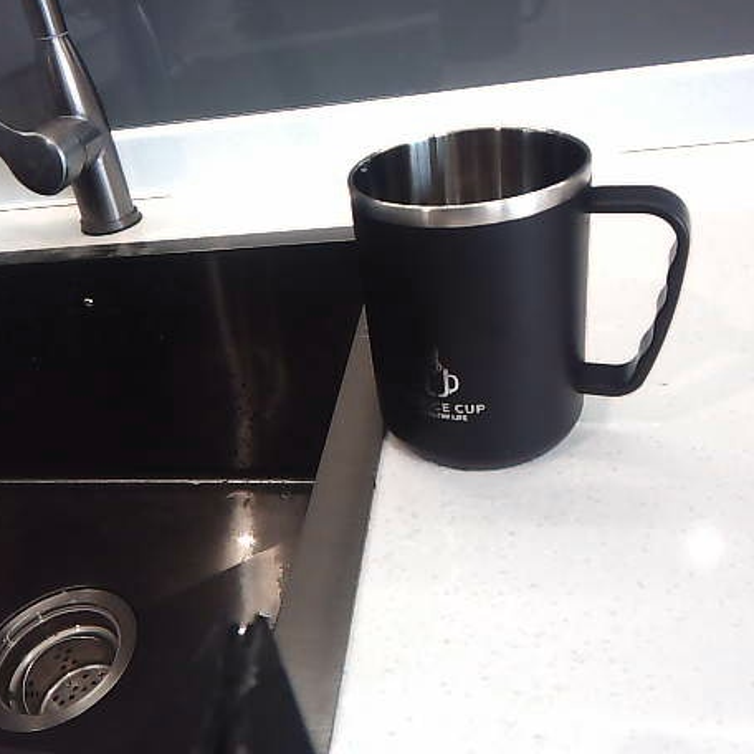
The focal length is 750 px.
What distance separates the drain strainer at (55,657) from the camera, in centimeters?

45.3 cm, roughly.

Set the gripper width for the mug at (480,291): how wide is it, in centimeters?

Looks like 11.0 cm.

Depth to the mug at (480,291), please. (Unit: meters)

About 0.252 m from the camera.

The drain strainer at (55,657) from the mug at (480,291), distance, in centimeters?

Best guess: 35.5 cm.

